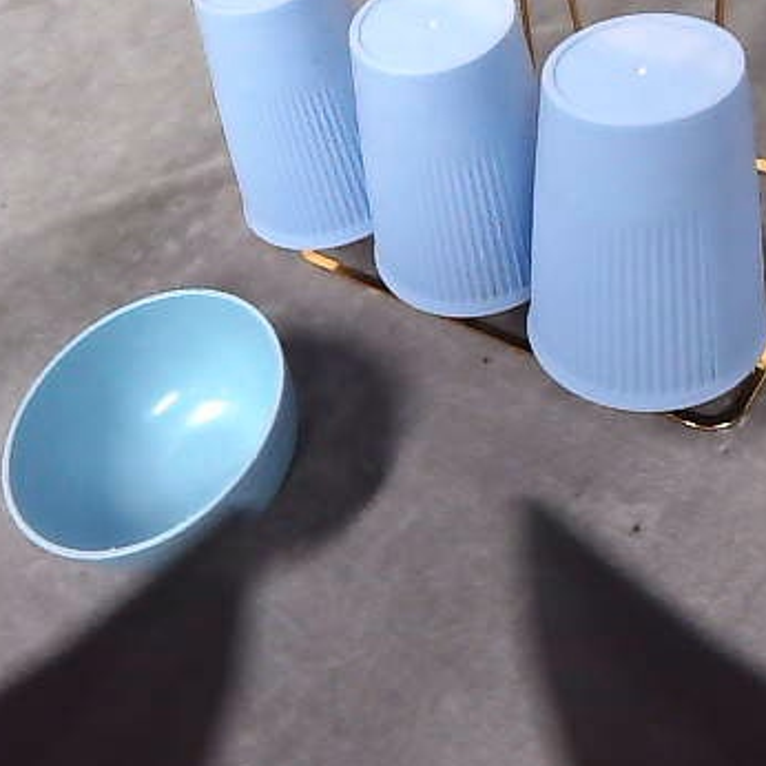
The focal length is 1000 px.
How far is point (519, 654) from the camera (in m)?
0.338
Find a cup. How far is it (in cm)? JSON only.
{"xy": [443, 76], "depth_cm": 32.1}
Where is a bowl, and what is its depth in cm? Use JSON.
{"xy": [158, 426], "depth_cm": 43.5}
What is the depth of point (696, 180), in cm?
27.6
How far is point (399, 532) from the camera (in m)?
0.382
